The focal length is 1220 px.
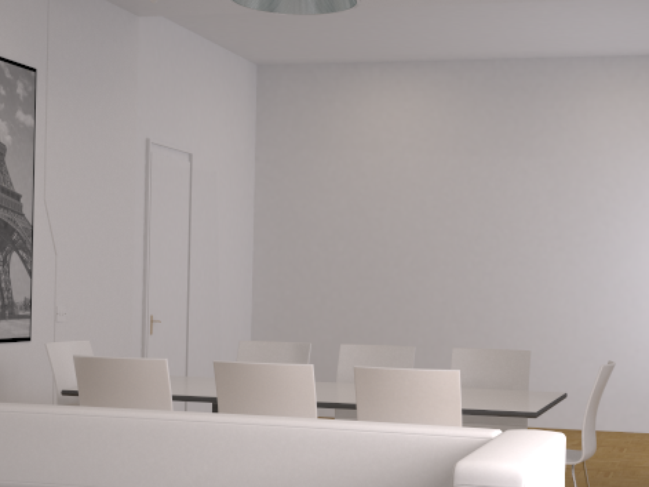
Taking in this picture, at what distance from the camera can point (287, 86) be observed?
486 inches

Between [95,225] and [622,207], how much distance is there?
5.00 meters

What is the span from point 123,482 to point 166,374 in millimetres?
1832

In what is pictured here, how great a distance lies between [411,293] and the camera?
1185 centimetres

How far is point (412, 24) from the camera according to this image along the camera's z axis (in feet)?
33.9

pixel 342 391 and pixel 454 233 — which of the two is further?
pixel 454 233

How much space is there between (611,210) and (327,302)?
2.91 m

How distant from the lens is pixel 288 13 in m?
4.49

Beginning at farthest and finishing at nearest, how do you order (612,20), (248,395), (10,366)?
(612,20) > (10,366) > (248,395)

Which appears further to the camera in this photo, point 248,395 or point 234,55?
point 234,55

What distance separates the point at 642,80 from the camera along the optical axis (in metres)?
11.3

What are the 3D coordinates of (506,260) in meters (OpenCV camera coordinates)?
(1.74, 0.16, 11.58)

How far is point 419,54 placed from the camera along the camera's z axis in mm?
11610

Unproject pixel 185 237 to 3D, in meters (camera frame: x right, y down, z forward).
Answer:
(-1.21, -0.04, 10.76)

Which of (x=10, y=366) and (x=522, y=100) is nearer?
(x=10, y=366)

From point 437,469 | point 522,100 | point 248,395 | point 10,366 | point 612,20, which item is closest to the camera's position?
point 437,469

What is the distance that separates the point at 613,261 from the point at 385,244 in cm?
222

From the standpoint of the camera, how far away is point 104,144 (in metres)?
9.06

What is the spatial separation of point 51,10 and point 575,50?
4.99 metres

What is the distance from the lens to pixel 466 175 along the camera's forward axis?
38.5 feet

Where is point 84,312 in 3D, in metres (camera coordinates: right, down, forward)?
(-1.70, 0.49, 8.79)

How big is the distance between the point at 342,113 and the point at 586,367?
3.44 m

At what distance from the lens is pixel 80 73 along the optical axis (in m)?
8.73
